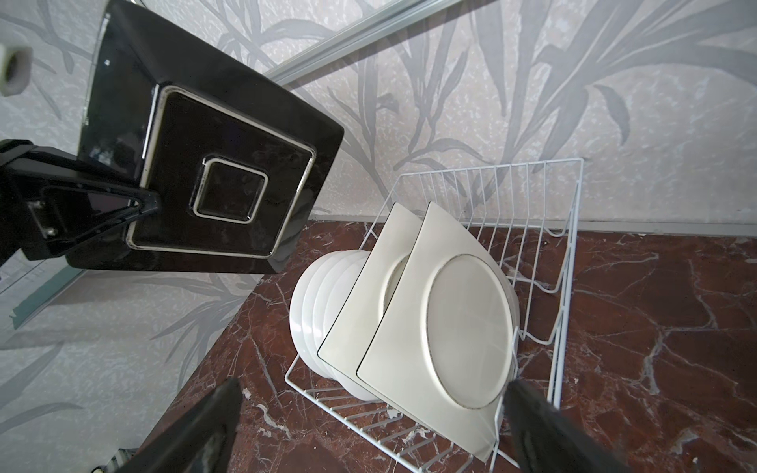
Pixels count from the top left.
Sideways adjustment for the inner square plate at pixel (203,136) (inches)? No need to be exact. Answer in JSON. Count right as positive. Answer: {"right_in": -5}
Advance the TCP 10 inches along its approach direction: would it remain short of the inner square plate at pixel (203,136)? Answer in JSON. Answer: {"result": false}
